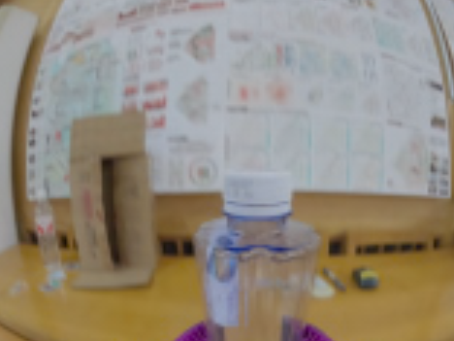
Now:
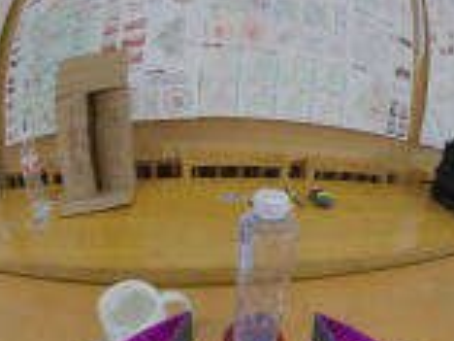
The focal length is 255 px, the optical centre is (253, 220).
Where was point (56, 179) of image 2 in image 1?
[74, 244]
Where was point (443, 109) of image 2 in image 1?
out of view
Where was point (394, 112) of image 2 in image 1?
[434, 168]
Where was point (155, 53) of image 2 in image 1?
[178, 118]
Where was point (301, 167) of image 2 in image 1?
[341, 243]
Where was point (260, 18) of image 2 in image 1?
[286, 76]
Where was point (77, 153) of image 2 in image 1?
[91, 221]
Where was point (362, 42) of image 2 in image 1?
[394, 93]
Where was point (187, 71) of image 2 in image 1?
[213, 138]
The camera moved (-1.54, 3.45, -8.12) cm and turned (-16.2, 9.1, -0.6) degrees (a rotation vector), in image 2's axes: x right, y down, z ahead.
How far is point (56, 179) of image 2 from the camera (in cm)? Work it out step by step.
In image 1: (74, 244)
Lens distortion: too large to triangulate
Depth ≈ 72.0 cm
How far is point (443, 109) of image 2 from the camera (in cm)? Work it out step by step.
In image 1: out of view, so can't triangulate
Depth ≈ 84.1 cm
